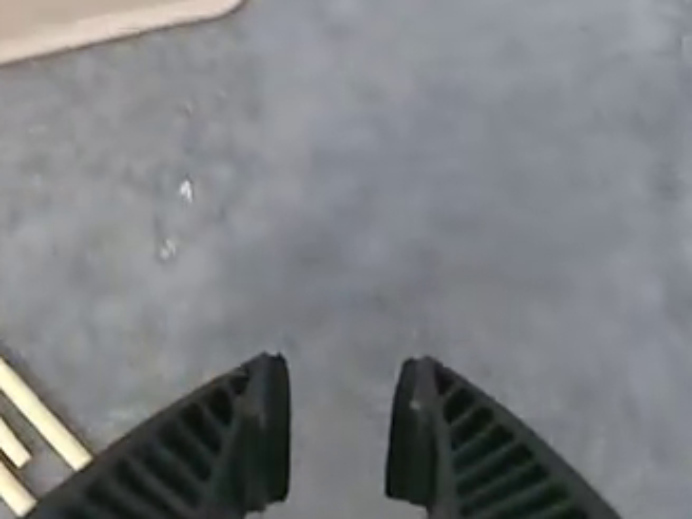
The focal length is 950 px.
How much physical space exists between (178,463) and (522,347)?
0.19 m

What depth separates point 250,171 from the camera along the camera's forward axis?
11.68 inches

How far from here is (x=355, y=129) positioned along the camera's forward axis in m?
0.30

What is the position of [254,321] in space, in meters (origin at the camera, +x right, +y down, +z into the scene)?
(-0.027, 0.018, 0.283)

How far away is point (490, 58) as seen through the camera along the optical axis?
31.6cm

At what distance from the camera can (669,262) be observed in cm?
29.9

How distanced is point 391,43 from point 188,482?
232 millimetres

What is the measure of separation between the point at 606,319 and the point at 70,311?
16.1 cm

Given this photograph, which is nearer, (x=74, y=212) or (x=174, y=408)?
(x=174, y=408)

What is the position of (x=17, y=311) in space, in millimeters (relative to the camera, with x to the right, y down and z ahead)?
(-95, 15, 279)

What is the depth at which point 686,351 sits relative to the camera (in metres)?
0.29

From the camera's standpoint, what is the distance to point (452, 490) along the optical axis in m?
0.10

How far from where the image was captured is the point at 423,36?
316 mm

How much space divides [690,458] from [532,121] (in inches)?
4.54

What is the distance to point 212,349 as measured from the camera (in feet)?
0.92

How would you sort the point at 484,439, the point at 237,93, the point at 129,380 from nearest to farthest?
1. the point at 484,439
2. the point at 129,380
3. the point at 237,93

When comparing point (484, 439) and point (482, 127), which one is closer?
point (484, 439)

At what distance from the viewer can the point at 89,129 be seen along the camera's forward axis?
0.974 feet

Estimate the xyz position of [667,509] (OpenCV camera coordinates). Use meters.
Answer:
(0.093, 0.072, 0.277)

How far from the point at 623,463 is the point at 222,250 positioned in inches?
5.30

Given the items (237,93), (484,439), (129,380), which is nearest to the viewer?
(484,439)

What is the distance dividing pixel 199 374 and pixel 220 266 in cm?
3.3
